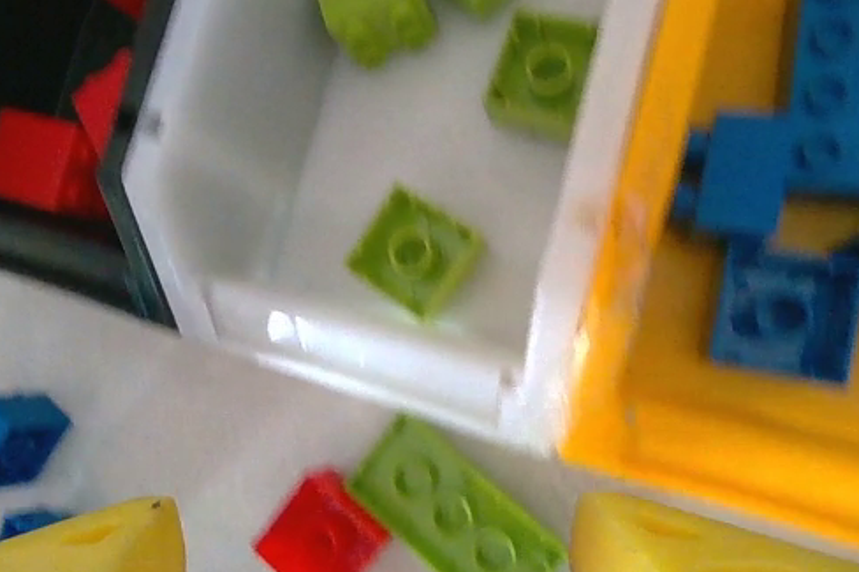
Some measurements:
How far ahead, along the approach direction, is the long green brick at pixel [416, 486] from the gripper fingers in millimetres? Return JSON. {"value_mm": 96}
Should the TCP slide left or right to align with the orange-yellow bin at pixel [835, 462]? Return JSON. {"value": "right"}
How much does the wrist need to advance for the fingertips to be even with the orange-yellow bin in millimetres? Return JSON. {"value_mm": 48}
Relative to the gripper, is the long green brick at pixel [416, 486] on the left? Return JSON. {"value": false}
